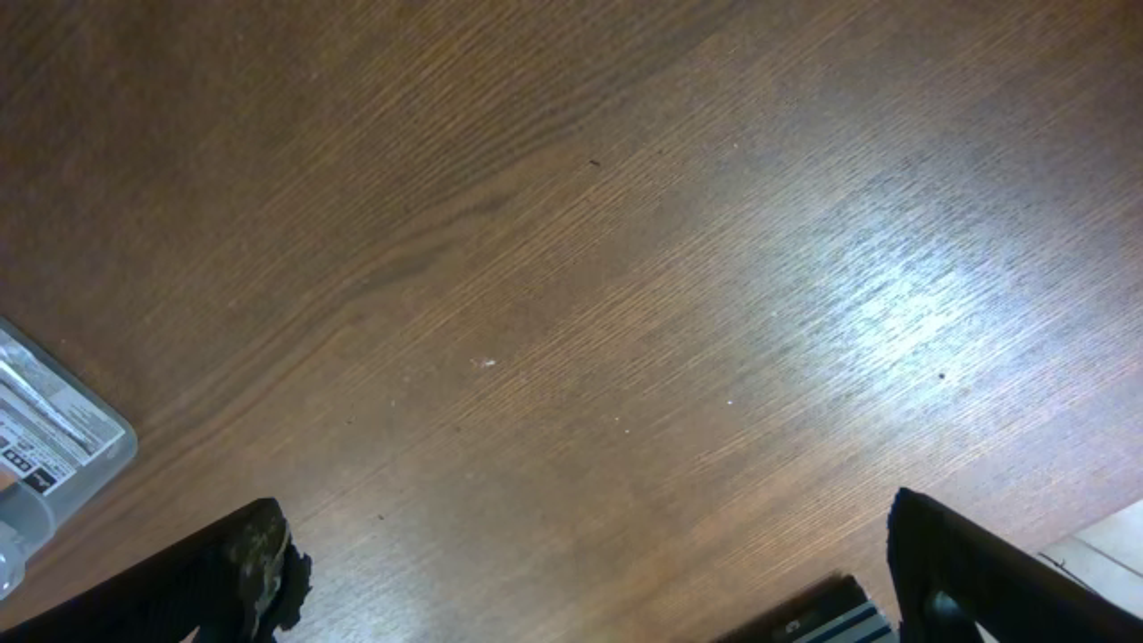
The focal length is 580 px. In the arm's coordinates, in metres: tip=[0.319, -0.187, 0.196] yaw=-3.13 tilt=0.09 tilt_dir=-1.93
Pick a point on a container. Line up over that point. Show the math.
Container: pixel (68, 445)
Going straight down, the gripper lands at: (554, 251)
Gap right in the picture ~ -0.236 m
Gap up in the picture ~ -0.087 m
Picture right, in the arm's axes = (cos(yaw), sin(yaw)) = (cos(-3.13), sin(-3.13)) = (-1.000, -0.012)
Picture up, in the arm's axes = (-sin(yaw), cos(yaw)) = (0.012, -1.000)
Move = gap right * picture right + gap up * picture up = -0.236 * (-1.000, -0.012) + (-0.087) * (0.012, -1.000) = (0.235, 0.090) m
Target = tip + move = (0.319, -0.187) + (0.235, 0.090) = (0.554, -0.097) m
Length of the move = sqrt(0.235**2 + 0.090**2) = 0.252 m
Lined up to begin with (within 0.02 m)? 0.252 >= 0.02, so no
